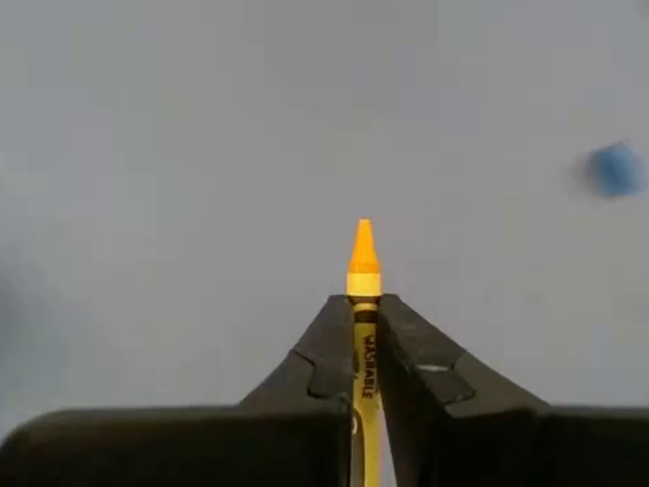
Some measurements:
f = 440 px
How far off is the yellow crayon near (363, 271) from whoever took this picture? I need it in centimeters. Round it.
10 centimeters

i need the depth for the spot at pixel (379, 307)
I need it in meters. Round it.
0.09 meters

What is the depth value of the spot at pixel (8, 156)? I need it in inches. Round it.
9 inches

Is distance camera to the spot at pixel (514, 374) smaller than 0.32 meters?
yes

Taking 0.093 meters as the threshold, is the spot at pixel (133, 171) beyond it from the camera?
yes

